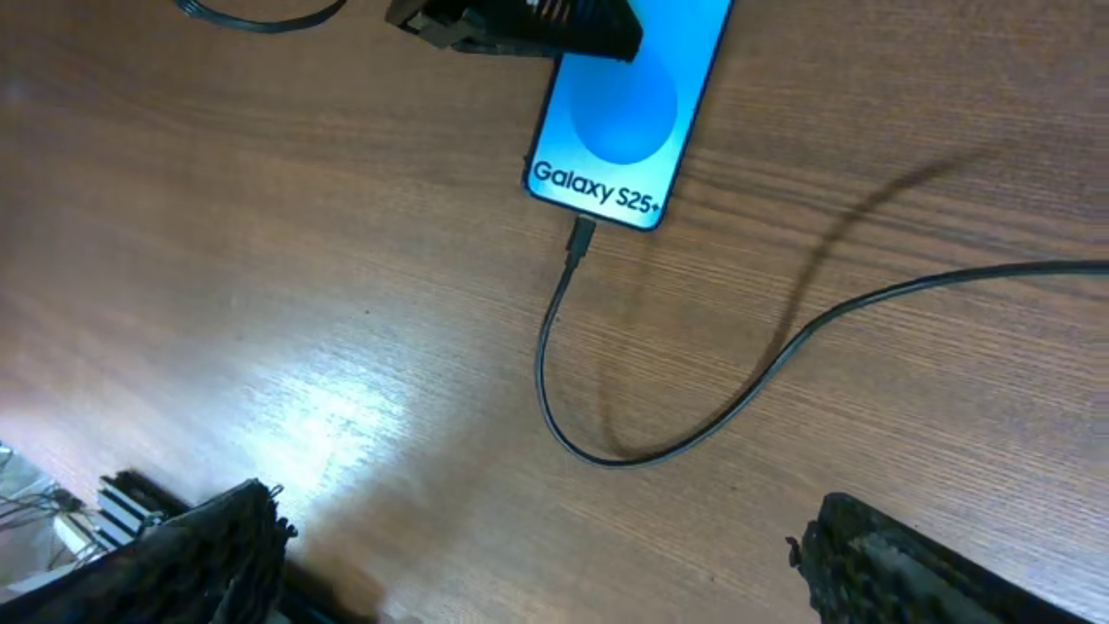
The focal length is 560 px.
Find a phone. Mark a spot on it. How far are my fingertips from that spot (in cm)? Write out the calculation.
Where the fingertips would meet: pixel (548, 516), depth: about 9.5 cm
Phone: pixel (621, 106), depth: about 28.2 cm
Ahead = object depth - fingertip depth = 28.2 - 9.5 = 18.7 cm
Right of the fingertips: about 3.6 cm
Down from the fingertips: about -13.7 cm
Distance = sqrt(ahead^2 + right^2 + down^2) = sqrt(18.7^2 + 3.6^2 + (-13.7)^2) = 23.5 cm
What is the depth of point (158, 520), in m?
0.471
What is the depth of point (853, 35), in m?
0.256
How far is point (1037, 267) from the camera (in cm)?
22.9
